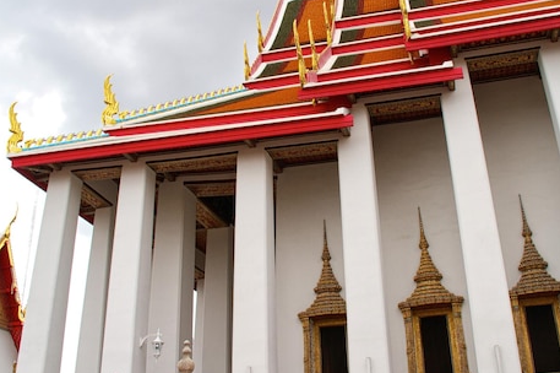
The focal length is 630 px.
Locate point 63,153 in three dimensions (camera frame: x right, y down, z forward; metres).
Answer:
(-3.32, -0.50, 9.66)

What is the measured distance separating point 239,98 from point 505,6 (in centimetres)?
462

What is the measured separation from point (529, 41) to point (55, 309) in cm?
771

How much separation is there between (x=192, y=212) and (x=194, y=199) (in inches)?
9.7

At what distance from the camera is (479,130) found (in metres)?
9.01

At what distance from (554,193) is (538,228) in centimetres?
58

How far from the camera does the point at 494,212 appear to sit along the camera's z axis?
8153mm

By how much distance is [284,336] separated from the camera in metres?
9.50

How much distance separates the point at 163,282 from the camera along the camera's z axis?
33.4 ft

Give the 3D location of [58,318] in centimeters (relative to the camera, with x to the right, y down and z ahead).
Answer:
(-319, 189, 915)

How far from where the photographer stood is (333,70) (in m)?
9.28

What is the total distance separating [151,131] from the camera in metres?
9.69

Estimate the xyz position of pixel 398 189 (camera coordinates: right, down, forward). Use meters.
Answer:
(1.84, 0.05, 9.69)

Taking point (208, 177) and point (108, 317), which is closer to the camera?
point (108, 317)

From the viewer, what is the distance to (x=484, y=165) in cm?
806

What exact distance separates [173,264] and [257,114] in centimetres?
286

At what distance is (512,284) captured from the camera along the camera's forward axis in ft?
28.1

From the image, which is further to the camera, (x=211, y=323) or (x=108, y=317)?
(x=211, y=323)

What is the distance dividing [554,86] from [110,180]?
7.29 metres

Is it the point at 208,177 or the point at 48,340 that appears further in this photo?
the point at 208,177

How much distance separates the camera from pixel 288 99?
10.3m
